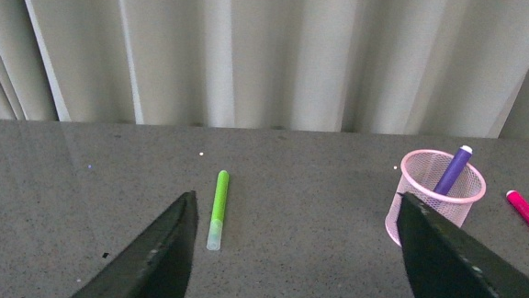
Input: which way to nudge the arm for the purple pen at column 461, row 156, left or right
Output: right
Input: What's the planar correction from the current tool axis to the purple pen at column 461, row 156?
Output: right 8.8 inches / down 6.6 inches
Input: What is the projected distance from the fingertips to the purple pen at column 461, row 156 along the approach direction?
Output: roughly 10.6 inches
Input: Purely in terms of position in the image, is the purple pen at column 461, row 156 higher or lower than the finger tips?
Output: higher
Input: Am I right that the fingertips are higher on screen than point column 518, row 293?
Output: yes
